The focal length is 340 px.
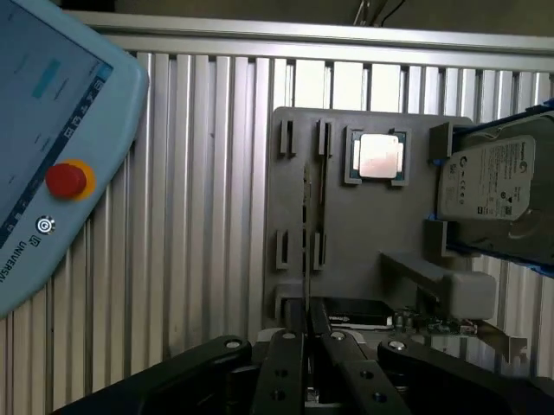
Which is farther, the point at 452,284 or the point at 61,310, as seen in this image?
the point at 61,310

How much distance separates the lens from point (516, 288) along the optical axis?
367 mm

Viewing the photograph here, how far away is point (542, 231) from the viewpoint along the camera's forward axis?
220 millimetres

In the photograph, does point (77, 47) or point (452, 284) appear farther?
point (77, 47)

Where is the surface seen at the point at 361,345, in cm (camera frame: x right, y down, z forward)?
(2.6, 4.2, 10.5)

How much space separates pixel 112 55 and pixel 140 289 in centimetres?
22.6

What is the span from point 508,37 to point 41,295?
1.824 feet

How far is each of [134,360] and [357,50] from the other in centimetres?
39.7

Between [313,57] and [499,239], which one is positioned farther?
[313,57]

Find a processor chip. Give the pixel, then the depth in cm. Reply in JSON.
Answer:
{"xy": [376, 156], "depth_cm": 33.3}

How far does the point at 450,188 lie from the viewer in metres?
0.322

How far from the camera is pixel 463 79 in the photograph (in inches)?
14.07

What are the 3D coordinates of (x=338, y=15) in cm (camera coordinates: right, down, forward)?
(21.5, -68.2, 117.6)

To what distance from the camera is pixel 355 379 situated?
0.080 meters

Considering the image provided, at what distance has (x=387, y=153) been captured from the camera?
1.093 ft

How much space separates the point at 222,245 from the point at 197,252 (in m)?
0.026

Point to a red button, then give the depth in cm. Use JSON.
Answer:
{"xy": [66, 181], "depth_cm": 28.8}

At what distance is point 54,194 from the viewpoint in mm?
288

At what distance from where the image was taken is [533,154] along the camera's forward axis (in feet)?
0.747

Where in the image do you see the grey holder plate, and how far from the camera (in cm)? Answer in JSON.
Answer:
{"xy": [364, 276], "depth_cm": 35.1}

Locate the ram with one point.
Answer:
(305, 226)
